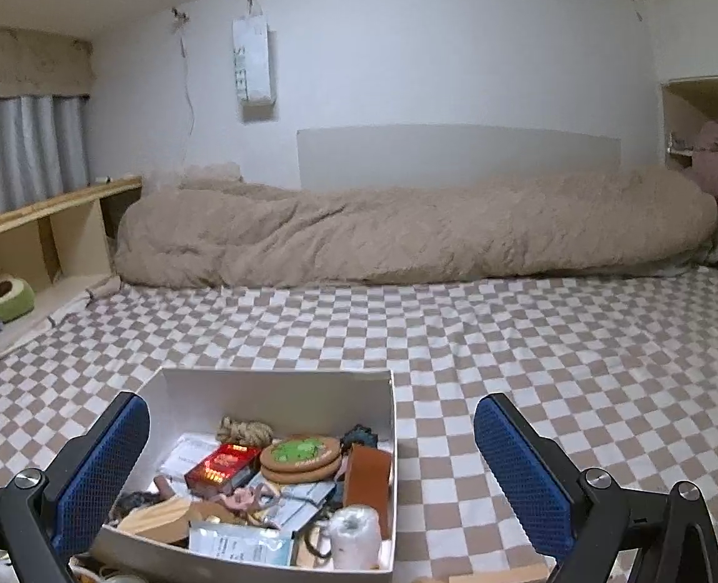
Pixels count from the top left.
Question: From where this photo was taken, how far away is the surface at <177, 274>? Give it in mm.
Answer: That's 973 mm.

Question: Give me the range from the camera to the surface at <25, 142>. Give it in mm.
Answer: I'd say 848 mm.

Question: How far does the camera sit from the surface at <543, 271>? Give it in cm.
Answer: Looks like 92.0 cm.

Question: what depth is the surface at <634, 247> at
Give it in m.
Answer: Roughly 0.836 m.

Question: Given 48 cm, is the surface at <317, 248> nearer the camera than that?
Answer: no

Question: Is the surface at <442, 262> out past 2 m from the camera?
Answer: no

